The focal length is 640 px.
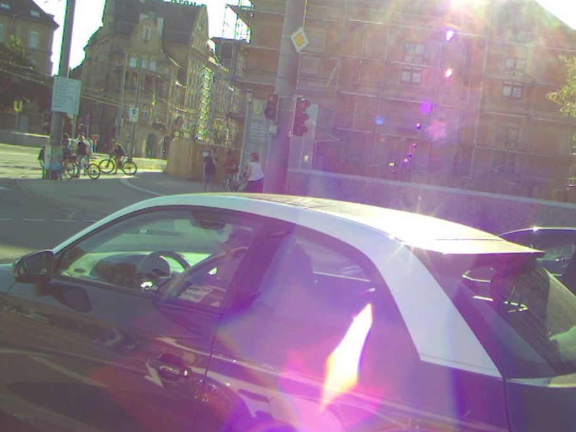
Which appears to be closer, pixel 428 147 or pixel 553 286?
pixel 553 286

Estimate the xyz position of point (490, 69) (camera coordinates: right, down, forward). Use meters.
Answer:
(12.06, -8.39, 36.24)

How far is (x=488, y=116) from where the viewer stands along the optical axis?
36410mm

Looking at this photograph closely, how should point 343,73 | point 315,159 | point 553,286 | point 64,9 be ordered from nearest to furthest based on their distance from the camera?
point 553,286
point 64,9
point 315,159
point 343,73

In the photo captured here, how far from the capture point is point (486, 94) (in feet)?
119

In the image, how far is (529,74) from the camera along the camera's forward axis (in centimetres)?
3585

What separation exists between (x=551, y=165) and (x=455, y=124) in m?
6.48

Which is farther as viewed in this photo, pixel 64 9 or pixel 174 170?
pixel 174 170

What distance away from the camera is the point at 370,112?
36947mm

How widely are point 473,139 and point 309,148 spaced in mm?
12608

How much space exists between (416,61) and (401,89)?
7.05 metres

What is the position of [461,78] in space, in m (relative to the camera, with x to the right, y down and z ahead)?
(10.16, -7.74, 35.86)

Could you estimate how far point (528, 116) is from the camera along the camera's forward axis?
114 feet

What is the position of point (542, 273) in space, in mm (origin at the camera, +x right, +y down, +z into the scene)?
(1045, 233, 2494)

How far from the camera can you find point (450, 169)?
118 feet

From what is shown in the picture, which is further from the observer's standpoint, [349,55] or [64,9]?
[349,55]

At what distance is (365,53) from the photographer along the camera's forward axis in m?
36.8

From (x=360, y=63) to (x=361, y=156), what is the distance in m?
5.51

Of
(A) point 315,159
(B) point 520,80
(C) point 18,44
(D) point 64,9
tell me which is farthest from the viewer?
(C) point 18,44

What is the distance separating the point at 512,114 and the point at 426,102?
5.14m

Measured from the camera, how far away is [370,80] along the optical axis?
36.8m

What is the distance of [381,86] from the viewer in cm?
3613

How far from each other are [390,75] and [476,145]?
21.1 ft
